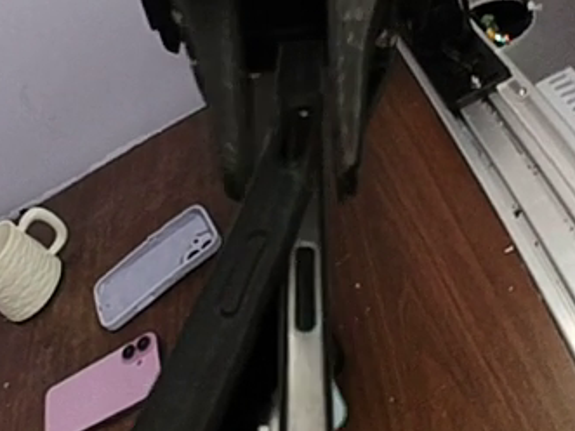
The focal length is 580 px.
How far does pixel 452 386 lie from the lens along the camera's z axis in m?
0.36

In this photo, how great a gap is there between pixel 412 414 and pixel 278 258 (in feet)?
1.00

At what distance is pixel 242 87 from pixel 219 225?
441 millimetres

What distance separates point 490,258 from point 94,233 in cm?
48.7

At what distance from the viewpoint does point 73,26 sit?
723 millimetres

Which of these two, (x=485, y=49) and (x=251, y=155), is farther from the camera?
(x=485, y=49)

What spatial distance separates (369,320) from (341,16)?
31.3 centimetres

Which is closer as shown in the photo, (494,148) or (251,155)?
(251,155)

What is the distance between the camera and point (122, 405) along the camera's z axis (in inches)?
18.97

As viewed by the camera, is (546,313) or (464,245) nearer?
(546,313)

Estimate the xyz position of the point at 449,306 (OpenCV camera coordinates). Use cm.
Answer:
(11.4, 6.5, 40.0)

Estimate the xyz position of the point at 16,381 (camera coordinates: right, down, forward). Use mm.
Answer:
(-300, 189, 589)

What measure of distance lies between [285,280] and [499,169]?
0.40 metres

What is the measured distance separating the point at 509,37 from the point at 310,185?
0.51 m

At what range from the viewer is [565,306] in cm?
35.3

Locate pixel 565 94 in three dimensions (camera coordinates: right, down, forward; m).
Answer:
(0.241, -0.101, 0.460)

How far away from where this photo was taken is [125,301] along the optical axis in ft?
1.89

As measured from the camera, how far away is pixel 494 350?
361 millimetres

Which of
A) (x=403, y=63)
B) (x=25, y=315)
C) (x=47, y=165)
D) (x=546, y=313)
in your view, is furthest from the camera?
(x=47, y=165)

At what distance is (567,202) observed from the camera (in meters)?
0.40

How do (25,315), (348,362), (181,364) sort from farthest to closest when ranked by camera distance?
(25,315) → (348,362) → (181,364)

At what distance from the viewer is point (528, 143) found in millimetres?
450

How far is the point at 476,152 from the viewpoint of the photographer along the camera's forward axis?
1.564 feet
